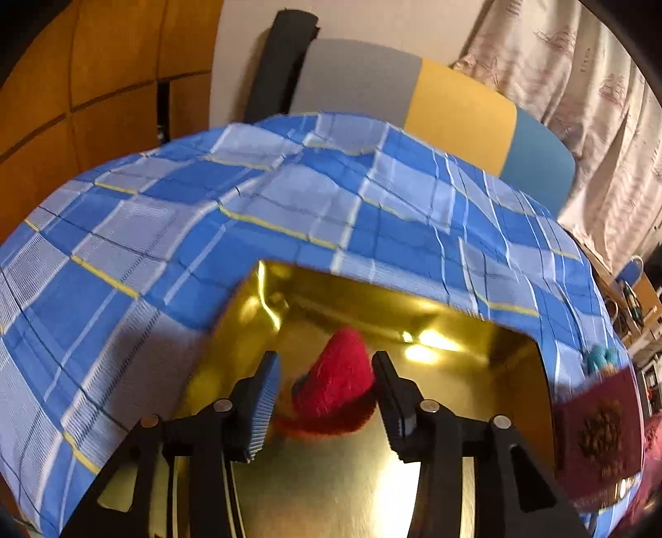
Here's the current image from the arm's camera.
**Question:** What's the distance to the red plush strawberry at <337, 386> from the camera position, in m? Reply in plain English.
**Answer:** Around 0.102 metres.

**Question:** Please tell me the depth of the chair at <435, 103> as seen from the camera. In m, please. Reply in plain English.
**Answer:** Close to 0.587 metres.

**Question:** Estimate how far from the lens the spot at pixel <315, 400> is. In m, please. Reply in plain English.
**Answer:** Roughly 0.101 metres.

